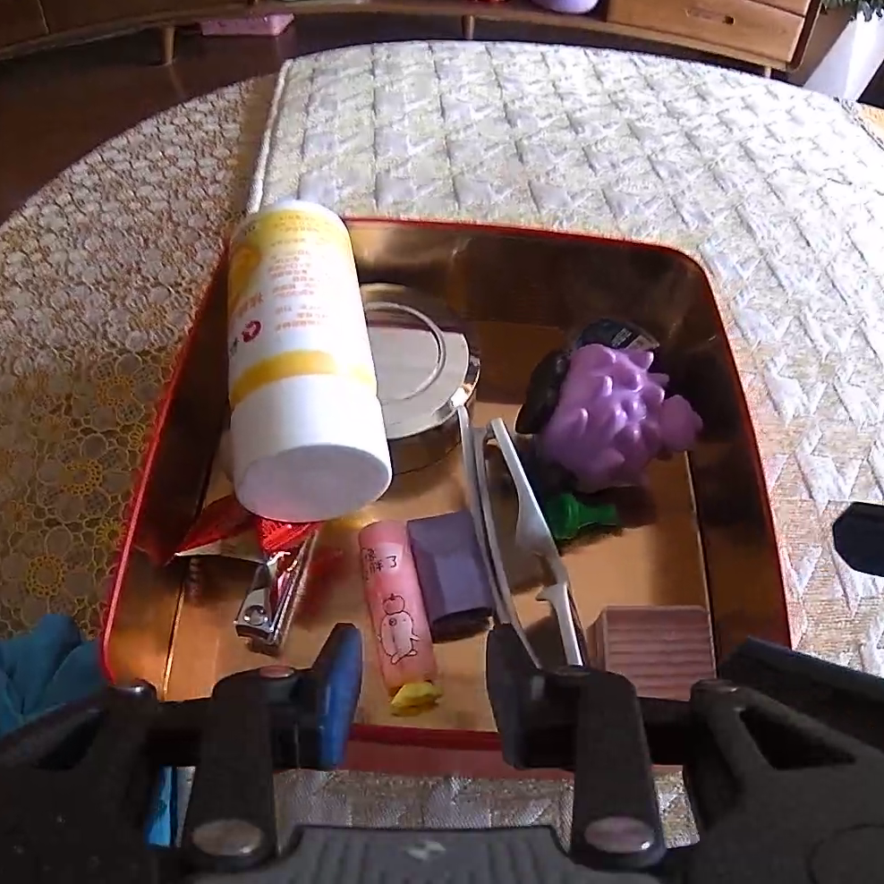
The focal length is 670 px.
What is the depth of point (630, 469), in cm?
21.6
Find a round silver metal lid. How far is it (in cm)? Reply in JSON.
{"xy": [423, 350], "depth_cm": 24.5}
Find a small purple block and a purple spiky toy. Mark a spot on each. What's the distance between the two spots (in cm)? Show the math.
Small purple block: pixel (454, 576), depth ≈ 21.0 cm
Purple spiky toy: pixel (612, 422), depth ≈ 20.8 cm
Offset in the image plane ≈ 7.0 cm
Depth offset = 21.0 - 20.8 = 0.2 cm
Distance = √(offset in the image plane² + depth offset²) = √(7.0² + 0.2²) = 7.0 cm
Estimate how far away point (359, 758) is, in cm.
18.1
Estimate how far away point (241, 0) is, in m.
1.27
